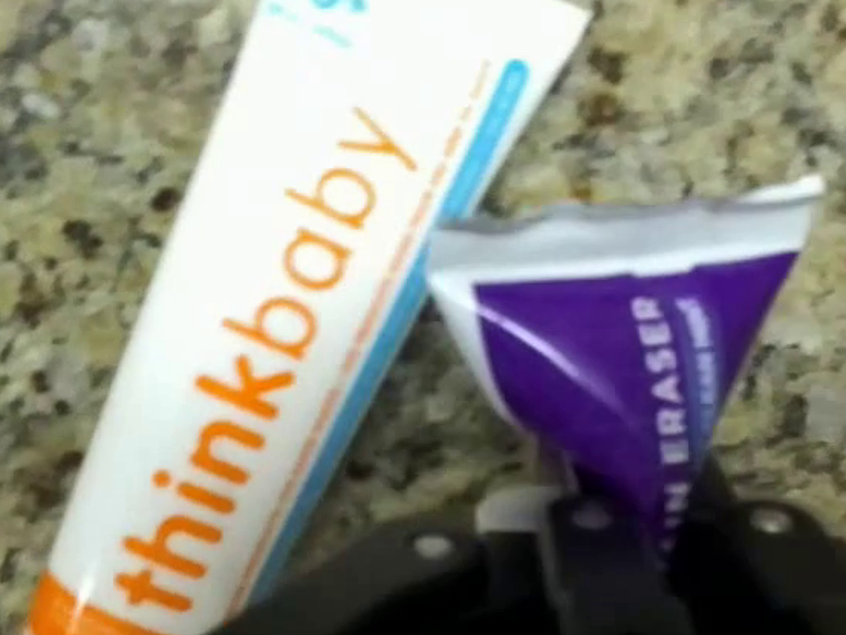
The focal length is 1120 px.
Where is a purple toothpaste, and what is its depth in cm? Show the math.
Pixel: (618, 361)
Edge pixels: (445, 231), (744, 364)
Apparent size = sqrt((744 - 445)^2 + (364 - 231)^2) = 327 px
True size ≈ 3.9 cm
Depth = focal length * true size / apparent size = 1120 * 3.9 / 327 = 13.4 cm
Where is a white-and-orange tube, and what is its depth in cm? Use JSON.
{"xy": [266, 294], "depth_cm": 17.2}
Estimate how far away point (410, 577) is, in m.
0.114
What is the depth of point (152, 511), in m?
0.172
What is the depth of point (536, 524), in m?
0.132
